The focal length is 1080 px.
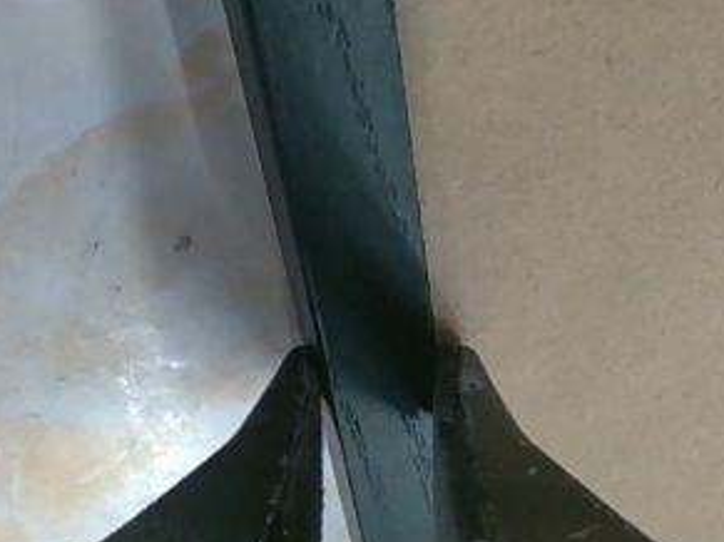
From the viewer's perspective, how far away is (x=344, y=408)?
148 mm

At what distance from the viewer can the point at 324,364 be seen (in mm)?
142

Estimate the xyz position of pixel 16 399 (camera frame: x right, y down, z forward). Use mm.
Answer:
(-45, 17, 142)

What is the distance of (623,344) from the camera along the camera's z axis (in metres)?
0.164

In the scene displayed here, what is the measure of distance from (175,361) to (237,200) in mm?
27

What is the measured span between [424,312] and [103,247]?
0.042 m

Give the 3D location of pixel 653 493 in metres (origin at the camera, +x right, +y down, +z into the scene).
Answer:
(0.052, 0.040, 0.193)

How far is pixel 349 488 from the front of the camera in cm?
16.0

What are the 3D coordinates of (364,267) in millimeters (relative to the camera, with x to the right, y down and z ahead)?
(0, -1, 133)

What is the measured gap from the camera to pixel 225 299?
0.142 meters

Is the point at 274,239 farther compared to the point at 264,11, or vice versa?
the point at 274,239

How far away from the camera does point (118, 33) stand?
0.375ft

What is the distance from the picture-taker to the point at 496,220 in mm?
140

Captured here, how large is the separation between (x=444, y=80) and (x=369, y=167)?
0.044 feet

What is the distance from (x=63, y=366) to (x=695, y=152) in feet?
0.290

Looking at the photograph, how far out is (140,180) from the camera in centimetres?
12.7

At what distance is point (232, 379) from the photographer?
152mm

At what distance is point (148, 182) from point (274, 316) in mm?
29
